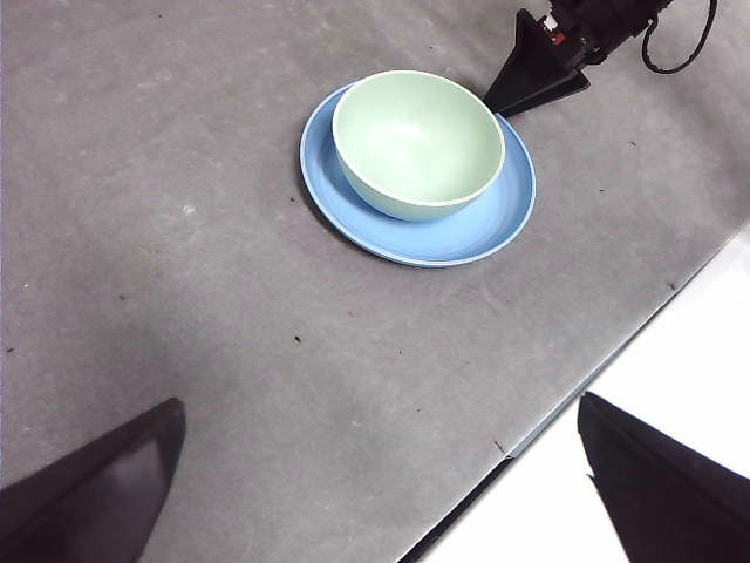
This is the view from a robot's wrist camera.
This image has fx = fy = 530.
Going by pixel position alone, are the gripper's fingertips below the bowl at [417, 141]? Yes.
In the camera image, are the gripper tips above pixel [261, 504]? Yes.
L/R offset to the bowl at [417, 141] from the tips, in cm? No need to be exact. Just about 3 cm to the right.
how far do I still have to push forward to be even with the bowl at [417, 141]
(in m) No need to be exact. Looks like 0.39 m.
